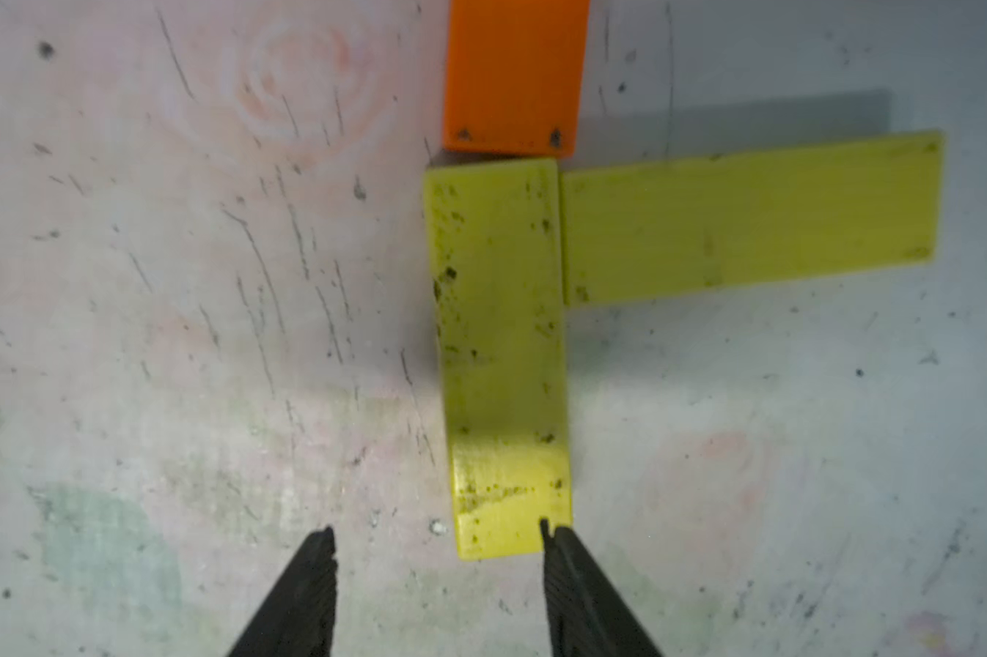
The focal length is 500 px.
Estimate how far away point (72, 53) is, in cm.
11.3
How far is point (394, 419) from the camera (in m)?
0.131
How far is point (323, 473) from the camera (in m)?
0.133
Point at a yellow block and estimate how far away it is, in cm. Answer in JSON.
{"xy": [492, 205], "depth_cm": 10.9}
